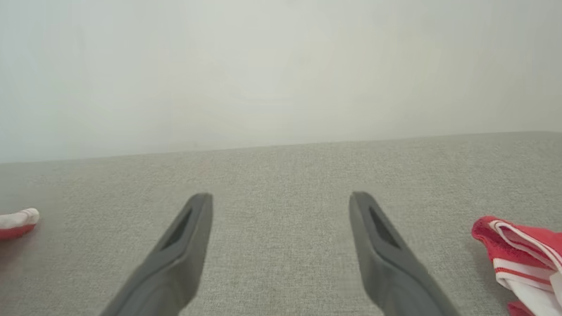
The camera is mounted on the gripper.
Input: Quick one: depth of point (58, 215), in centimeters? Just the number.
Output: 32.7
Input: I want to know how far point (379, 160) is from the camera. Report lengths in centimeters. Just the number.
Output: 36.4
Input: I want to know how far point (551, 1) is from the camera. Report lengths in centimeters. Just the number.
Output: 43.1
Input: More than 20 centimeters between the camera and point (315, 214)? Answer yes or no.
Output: yes
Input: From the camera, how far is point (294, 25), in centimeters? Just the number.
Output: 48.6
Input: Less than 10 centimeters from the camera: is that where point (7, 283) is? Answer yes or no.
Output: no
